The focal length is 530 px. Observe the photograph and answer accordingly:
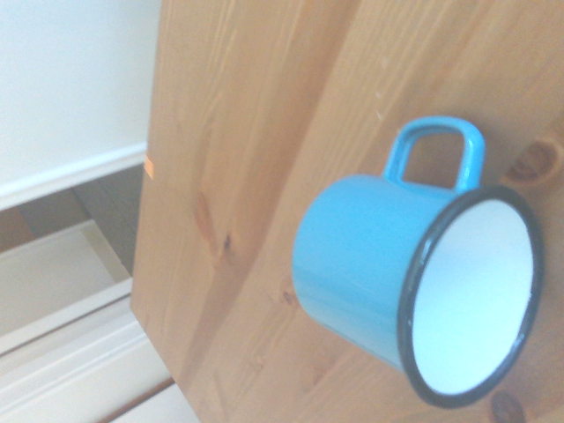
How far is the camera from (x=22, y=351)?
5.216 ft

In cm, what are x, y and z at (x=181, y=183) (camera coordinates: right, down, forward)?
(-9.7, -2.7, 50.2)

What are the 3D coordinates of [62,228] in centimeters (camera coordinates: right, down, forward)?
(-131.1, 9.9, 316.3)

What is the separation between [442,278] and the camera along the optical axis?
21.7 cm

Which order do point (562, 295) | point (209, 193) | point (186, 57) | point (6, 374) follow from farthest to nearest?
point (6, 374) > point (209, 193) > point (186, 57) > point (562, 295)

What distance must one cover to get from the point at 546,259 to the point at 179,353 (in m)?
0.530

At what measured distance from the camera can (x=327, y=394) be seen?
432 mm

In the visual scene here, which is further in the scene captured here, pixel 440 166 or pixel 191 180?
pixel 191 180

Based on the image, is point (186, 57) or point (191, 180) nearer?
point (186, 57)

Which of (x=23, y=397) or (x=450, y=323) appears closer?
(x=450, y=323)

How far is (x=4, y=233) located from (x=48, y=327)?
181.2 cm

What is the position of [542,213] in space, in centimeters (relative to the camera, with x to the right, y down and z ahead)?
(11.5, 0.1, 23.9)

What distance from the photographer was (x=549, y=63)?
215 millimetres

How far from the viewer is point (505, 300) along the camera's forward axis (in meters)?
0.238

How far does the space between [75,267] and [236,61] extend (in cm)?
278.7

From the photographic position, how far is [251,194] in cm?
41.2

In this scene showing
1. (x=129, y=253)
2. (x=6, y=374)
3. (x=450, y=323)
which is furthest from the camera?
(x=129, y=253)

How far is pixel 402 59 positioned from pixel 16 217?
3455 mm

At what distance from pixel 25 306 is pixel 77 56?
2278 mm

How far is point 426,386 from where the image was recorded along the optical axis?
0.208m

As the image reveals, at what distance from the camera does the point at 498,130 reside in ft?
0.793

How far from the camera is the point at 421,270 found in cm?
19.3

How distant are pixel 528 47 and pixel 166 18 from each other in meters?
0.288
